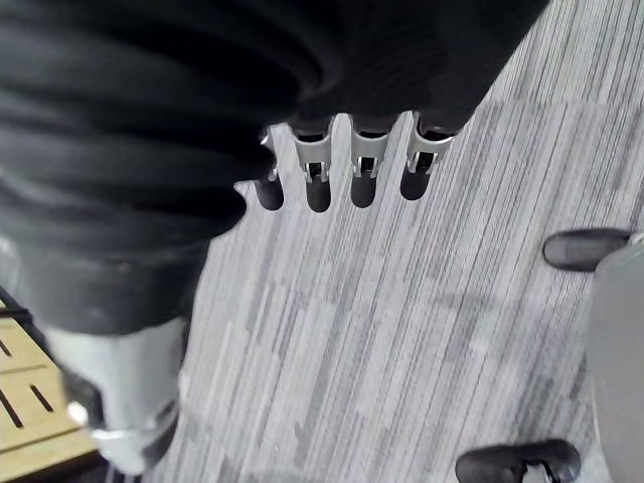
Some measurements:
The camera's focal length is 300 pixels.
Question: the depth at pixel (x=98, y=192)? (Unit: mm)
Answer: around 51 mm

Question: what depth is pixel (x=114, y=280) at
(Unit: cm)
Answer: around 5.8 cm

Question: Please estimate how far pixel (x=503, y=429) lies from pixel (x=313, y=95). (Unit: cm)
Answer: around 57.1 cm

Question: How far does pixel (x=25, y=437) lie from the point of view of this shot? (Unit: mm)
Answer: around 719 mm

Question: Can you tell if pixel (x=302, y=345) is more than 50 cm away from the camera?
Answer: yes

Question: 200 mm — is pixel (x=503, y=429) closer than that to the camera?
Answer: no

